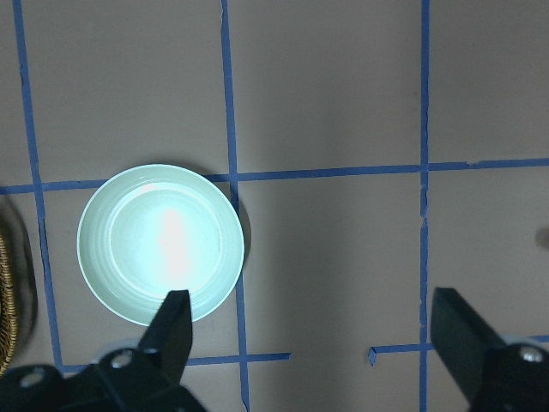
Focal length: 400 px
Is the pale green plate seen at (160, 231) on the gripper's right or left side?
Left
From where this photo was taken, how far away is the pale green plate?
About 49.2 centimetres
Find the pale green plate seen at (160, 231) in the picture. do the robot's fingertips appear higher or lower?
Lower
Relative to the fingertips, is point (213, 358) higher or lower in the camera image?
Lower
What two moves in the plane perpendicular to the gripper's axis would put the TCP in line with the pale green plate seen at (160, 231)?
16.6 centimetres to the left, then 6.3 centimetres down
